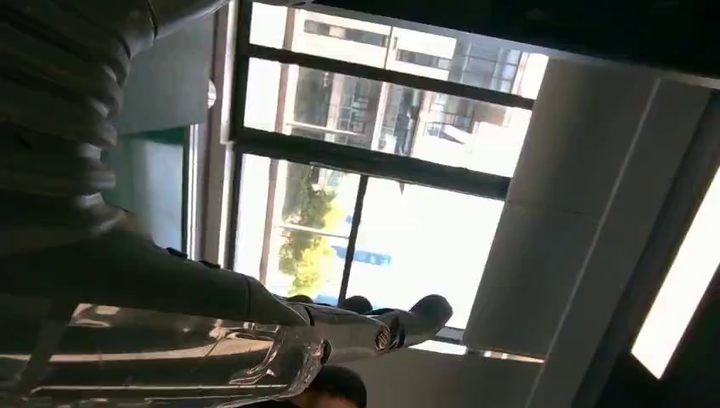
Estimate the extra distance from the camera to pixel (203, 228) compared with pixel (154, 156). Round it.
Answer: By about 1.9 meters.
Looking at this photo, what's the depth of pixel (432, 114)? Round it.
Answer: About 2.6 meters.
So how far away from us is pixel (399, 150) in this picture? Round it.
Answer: 2.7 meters.
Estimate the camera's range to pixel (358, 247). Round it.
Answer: Close to 2.9 meters.
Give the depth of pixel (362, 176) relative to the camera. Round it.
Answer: About 2.8 meters.
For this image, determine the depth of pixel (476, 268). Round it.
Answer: It's 2.9 meters away.
